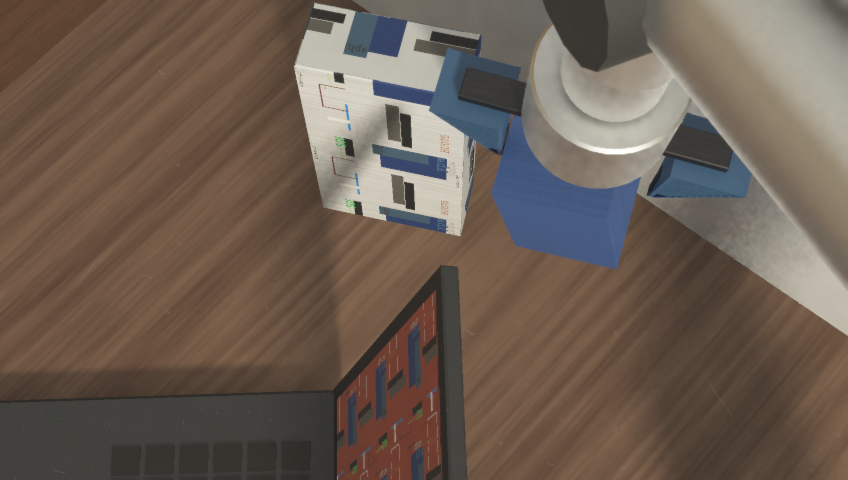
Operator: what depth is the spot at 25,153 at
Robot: Somewhere near 80 centimeters.
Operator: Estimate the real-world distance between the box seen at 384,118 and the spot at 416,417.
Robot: Around 17 centimeters.
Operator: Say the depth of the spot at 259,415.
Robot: About 72 centimeters from the camera.
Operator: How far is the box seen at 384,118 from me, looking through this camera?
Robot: Maybe 66 centimeters.
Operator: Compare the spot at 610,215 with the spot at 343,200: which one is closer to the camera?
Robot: The spot at 610,215 is nearer the lens.
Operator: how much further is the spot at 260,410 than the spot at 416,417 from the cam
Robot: 16 centimeters.
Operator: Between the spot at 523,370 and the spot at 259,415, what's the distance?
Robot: Approximately 15 centimeters.
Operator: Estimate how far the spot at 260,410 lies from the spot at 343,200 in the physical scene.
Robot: 14 centimeters or so.
